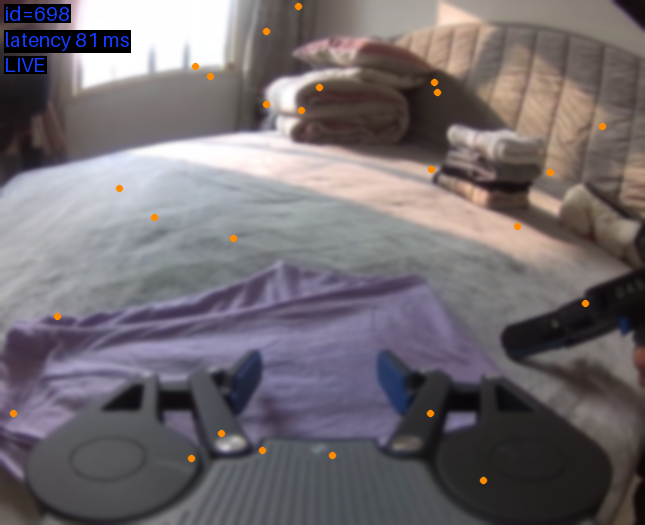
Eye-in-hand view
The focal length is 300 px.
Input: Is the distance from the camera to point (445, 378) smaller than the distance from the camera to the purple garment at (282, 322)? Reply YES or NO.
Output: YES.
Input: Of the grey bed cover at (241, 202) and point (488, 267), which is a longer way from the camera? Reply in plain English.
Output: The grey bed cover at (241, 202) is farther.
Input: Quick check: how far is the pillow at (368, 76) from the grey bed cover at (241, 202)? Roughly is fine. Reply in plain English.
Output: roughly 917 mm
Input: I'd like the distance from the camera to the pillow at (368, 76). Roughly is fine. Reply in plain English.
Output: Roughly 969 mm from the viewpoint.
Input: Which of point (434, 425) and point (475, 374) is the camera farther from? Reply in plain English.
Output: Point (475, 374).
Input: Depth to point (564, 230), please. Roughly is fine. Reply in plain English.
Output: I'd estimate 479 mm.
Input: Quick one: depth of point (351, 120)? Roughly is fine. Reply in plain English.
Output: It's about 1048 mm away.
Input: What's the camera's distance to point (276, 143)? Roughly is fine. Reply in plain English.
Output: The depth is 1004 mm.
